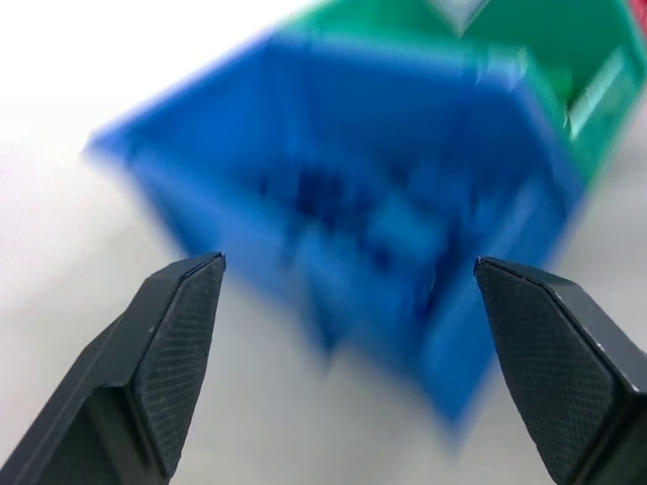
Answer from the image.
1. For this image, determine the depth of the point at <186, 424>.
~75 mm.
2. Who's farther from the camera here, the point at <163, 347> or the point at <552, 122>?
The point at <552, 122>.
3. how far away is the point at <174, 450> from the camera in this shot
~69 mm.
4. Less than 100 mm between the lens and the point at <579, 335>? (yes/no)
Yes.
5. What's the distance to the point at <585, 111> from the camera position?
~183 mm.
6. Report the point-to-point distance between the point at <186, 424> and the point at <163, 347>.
~20 mm.
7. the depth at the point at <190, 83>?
~193 mm.
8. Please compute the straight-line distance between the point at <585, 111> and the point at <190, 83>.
~188 mm.
